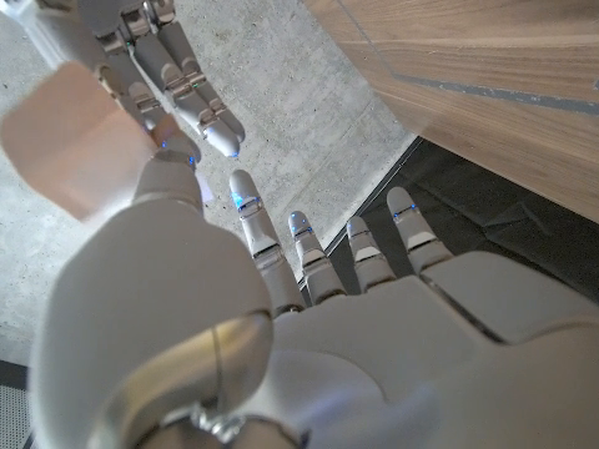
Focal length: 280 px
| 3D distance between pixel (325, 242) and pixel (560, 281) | 0.668 m |
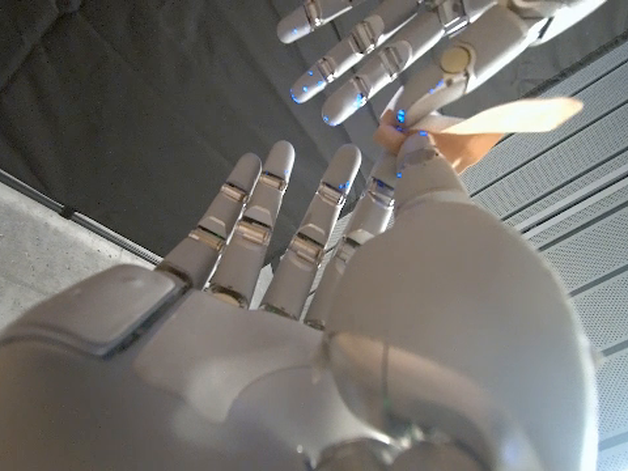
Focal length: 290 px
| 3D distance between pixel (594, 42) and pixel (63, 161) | 1.338 m |
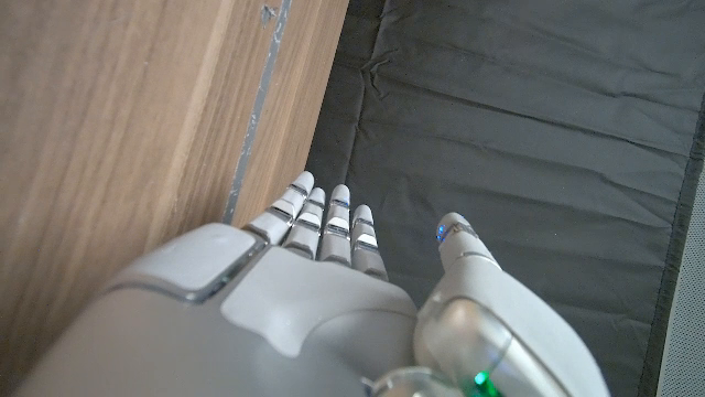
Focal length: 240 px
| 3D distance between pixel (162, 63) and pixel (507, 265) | 0.634 m |
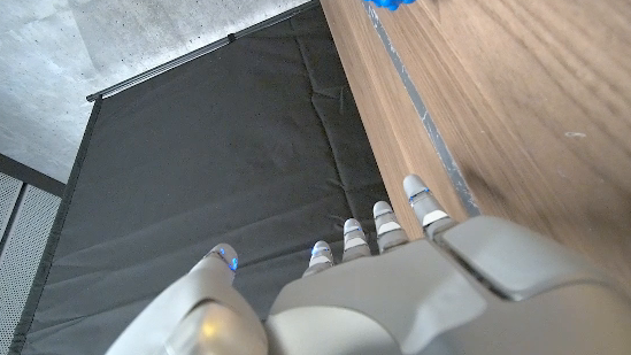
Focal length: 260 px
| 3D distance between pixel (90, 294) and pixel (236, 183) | 0.393 m |
